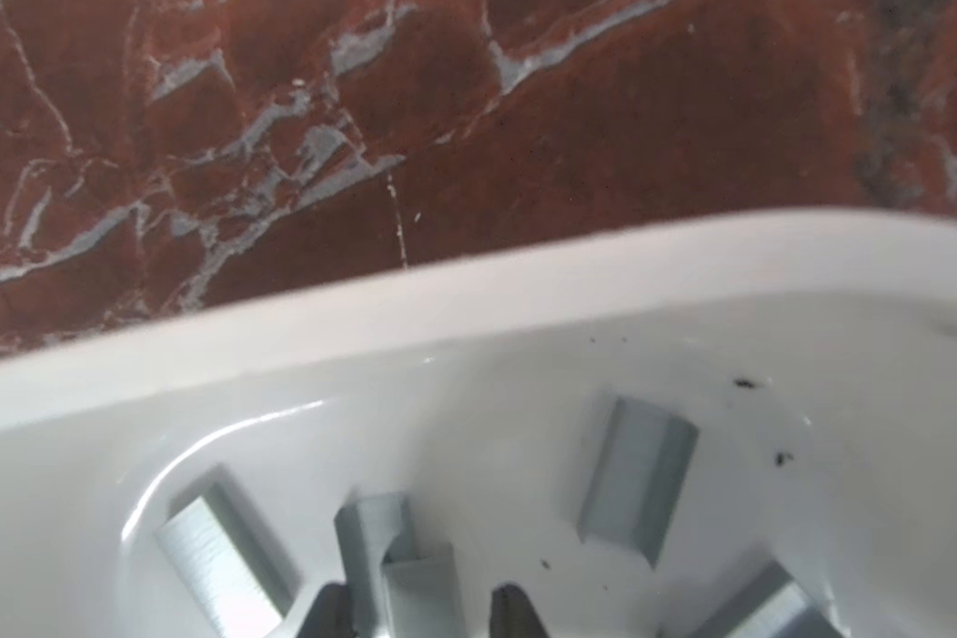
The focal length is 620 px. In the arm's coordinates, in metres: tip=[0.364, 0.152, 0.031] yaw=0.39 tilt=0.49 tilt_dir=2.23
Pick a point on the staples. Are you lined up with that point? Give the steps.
Staples: at (639, 477)
Going straight down, the gripper lands at: (418, 563)
Gap right in the picture ≈ 0.038 m
Gap up in the picture ≈ 0.016 m
Picture right, in the arm's axes = (cos(yaw), sin(yaw)) = (cos(0.39), sin(0.39)) = (0.925, 0.380)
Picture up, in the arm's axes = (-sin(yaw), cos(yaw)) = (-0.380, 0.925)
Move = gap right · picture right + gap up · picture up = 0.038 · (0.925, 0.380) + 0.016 · (-0.380, 0.925) = (0.029, 0.029) m
Goal = tip + move = (0.364, 0.152) + (0.029, 0.029) = (0.393, 0.181) m
Length of the move = √(0.029² + 0.029²) = 0.041 m
Lined up (within 0.02 m)? 0.041 ≥ 0.02, so no
